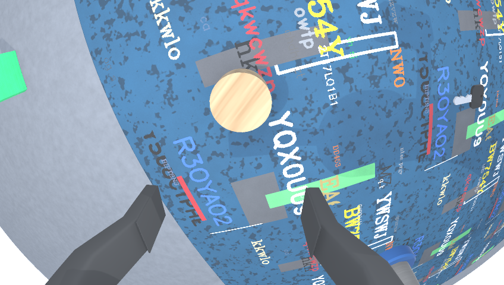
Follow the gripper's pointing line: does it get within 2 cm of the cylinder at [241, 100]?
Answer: No.
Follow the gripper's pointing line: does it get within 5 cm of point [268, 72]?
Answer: No.
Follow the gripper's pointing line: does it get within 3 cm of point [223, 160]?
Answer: Yes.
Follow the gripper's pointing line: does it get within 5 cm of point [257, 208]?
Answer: No.
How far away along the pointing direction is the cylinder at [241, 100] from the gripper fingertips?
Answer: 4.4 cm or so.
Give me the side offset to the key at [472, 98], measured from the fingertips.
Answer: Probably 24.8 cm to the right.
